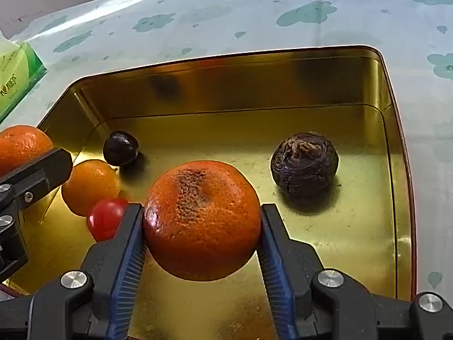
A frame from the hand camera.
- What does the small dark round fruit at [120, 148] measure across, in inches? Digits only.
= 1.1
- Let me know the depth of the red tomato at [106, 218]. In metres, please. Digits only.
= 0.187
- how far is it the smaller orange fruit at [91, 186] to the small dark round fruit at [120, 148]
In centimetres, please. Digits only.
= 4.3
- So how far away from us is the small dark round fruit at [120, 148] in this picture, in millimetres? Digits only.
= 243
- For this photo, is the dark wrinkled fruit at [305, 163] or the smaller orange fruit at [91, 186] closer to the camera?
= dark wrinkled fruit
